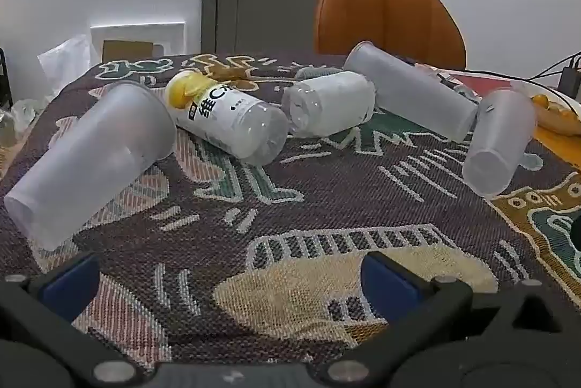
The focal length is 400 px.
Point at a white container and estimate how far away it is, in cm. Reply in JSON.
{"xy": [407, 92], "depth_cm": 47.8}
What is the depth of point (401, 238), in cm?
30.3
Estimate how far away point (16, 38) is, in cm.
167.2
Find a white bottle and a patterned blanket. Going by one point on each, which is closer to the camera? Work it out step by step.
White bottle: at (237, 122), depth ≈ 36.5 cm
Patterned blanket: at (225, 260), depth ≈ 28.0 cm
Depths: 28.0 < 36.5
Closer to the camera: patterned blanket
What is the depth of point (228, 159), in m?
0.397
